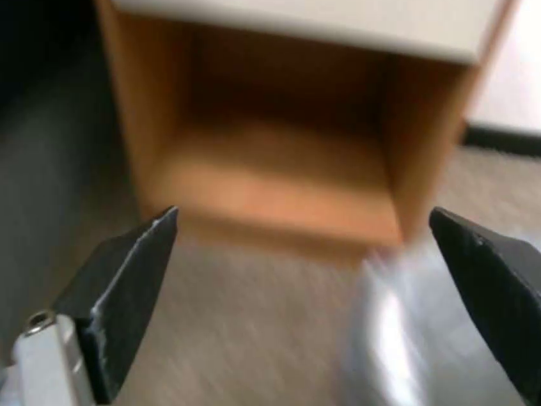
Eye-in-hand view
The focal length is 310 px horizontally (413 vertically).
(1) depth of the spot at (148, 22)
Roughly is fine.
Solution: 39 centimeters
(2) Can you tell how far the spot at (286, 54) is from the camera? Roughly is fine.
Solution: 60 centimeters
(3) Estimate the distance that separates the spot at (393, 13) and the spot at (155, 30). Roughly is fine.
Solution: 30 centimeters
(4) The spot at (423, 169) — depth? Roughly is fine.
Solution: 39 centimeters
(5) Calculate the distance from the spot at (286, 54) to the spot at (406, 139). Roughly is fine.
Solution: 26 centimeters
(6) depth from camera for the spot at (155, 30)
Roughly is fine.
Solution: 41 centimeters
